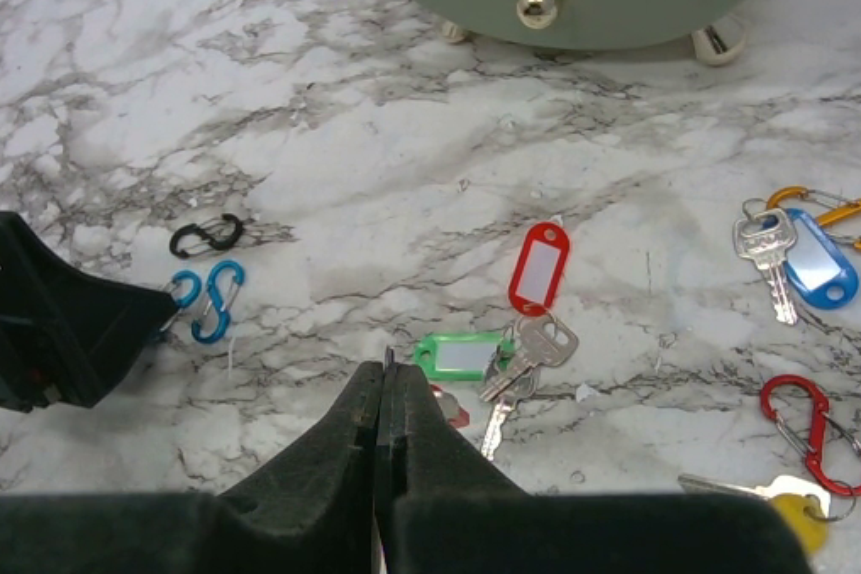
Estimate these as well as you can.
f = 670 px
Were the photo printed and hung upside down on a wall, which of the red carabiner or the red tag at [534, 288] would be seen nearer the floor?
the red tag

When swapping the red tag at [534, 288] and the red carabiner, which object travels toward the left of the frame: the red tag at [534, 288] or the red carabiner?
the red carabiner

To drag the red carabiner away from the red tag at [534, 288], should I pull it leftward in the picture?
no

